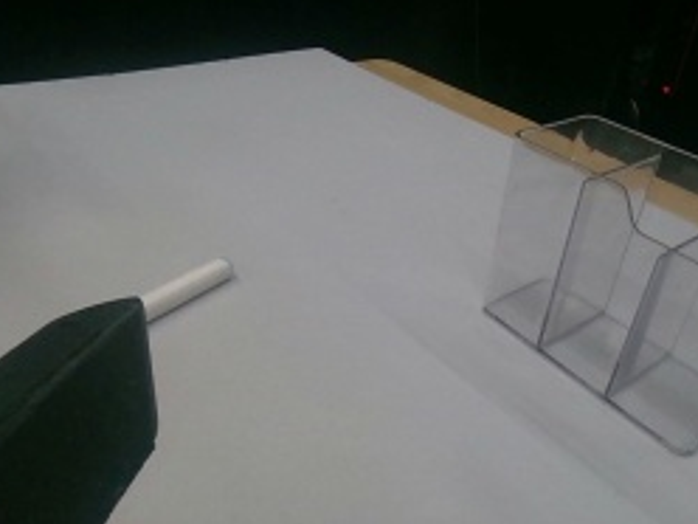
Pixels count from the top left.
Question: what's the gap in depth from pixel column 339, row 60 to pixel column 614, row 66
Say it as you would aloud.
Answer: Nine hundred six millimetres

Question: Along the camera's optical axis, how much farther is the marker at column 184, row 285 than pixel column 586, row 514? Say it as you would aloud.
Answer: Ninety millimetres

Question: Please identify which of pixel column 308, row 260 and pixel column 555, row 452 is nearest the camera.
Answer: Pixel column 555, row 452

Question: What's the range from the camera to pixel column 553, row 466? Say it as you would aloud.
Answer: Two hundred forty-seven millimetres

